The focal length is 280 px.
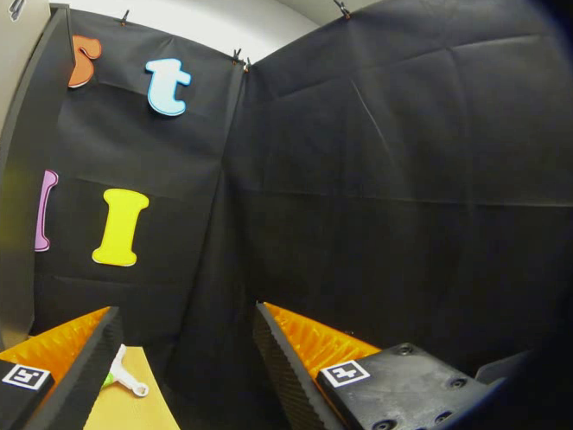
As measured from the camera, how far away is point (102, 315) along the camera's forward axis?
116mm

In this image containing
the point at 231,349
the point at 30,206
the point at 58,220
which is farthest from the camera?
the point at 231,349

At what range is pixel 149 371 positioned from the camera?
2.007ft

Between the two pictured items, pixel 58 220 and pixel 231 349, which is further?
pixel 231 349

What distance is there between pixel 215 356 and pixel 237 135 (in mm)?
1066

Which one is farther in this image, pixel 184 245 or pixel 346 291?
pixel 184 245

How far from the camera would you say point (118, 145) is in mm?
806

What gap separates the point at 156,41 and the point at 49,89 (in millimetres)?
735

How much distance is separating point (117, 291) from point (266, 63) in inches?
49.24

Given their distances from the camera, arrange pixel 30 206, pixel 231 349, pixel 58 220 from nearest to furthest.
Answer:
pixel 30 206, pixel 58 220, pixel 231 349

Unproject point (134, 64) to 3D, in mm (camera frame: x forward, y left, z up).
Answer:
(793, 534, 656)

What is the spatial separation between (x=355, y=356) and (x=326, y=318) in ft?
2.245

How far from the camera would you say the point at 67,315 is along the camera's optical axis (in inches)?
28.91

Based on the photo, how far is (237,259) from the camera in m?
1.013

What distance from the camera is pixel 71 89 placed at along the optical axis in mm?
628

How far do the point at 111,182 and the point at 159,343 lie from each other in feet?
2.779

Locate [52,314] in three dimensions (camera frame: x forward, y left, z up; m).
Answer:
(0.686, 0.788, -0.460)

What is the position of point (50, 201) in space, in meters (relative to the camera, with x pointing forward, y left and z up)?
(0.644, 0.732, 0.031)

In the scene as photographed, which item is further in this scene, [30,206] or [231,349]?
[231,349]

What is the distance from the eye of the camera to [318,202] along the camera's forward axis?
32.09 inches

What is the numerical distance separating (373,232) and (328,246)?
5.53 inches

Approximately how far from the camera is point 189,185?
1.055m

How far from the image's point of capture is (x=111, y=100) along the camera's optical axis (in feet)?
2.464
